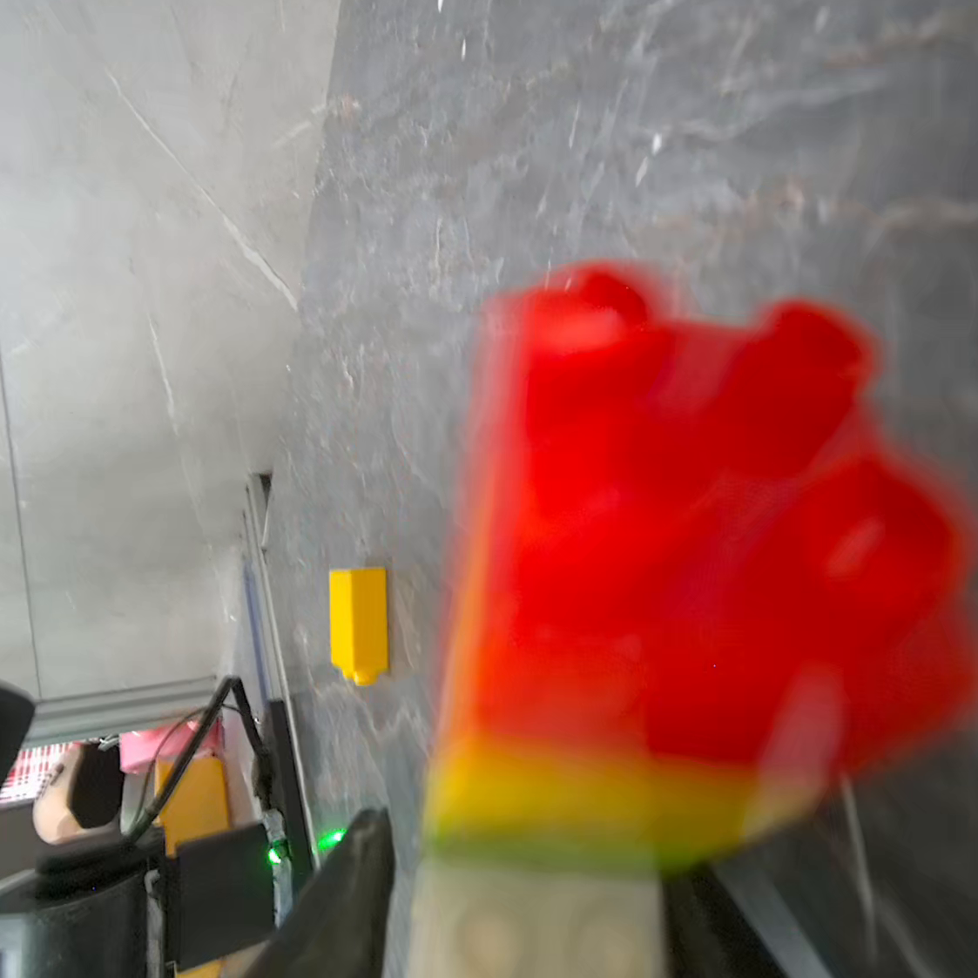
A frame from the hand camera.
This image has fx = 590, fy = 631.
[INFO] the yellow lego column near column 355, row 585 horizontal side vs hand: Left.
[INFO] remaining TCP advance to the yellow lego column near column 355, row 585: 13.4 centimetres.
